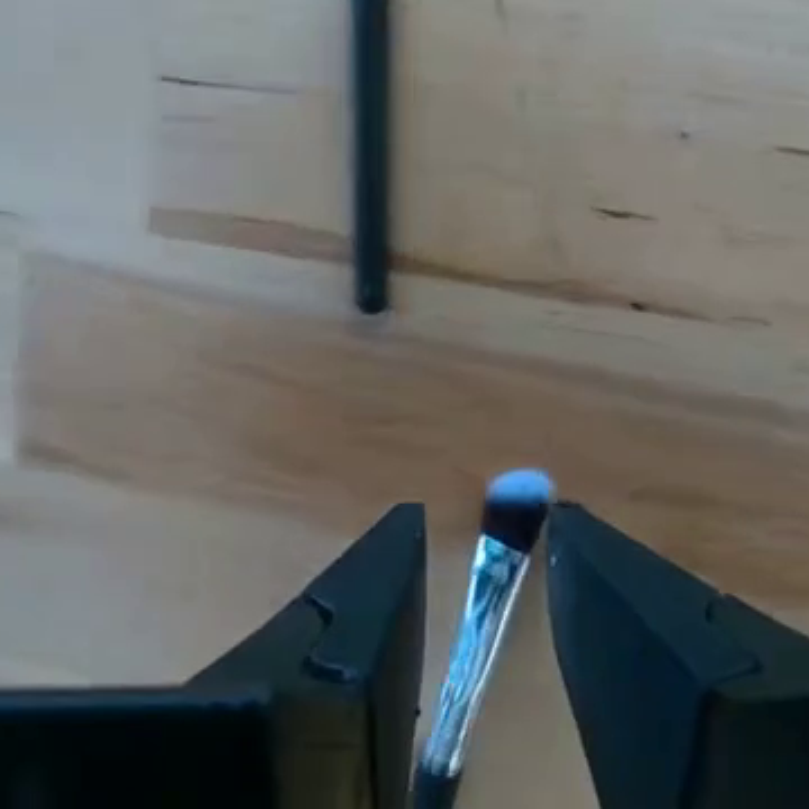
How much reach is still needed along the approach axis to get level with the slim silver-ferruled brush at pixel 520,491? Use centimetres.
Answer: The along-axis distance from the fingertips to the slim silver-ferruled brush at pixel 520,491 works out to 1.0 centimetres.
